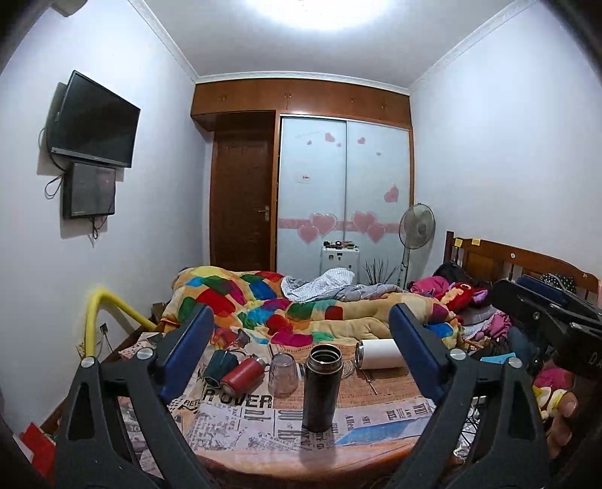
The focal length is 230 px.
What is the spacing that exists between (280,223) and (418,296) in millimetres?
1746

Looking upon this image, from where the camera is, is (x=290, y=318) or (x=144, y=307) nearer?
(x=290, y=318)

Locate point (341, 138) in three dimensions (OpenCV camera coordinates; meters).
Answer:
(0.441, -1.136, 2.327)

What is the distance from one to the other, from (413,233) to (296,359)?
1670 mm

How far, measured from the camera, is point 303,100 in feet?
7.256

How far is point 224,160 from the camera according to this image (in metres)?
2.902

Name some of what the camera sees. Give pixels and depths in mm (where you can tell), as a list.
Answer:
- white cup (379, 354): 526 mm
- red bottle (243, 374): 470 mm
- black flask (321, 388): 326 mm
- green cup (218, 367): 477 mm
- yellow rail (91, 318)
- clear glass (282, 374)

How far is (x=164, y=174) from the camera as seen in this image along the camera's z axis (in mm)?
1854

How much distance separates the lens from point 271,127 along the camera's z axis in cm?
273.3

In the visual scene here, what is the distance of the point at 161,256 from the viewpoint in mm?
1891

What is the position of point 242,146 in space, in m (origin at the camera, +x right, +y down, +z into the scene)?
(-0.795, -1.310, 2.887)

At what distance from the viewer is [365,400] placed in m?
0.440

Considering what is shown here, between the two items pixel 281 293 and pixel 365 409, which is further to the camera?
pixel 281 293

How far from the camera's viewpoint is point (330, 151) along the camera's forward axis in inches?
92.46

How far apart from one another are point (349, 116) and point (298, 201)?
1.127 meters

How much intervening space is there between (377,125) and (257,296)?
225.3 centimetres

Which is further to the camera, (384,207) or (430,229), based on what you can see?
(384,207)

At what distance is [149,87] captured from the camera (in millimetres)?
1247
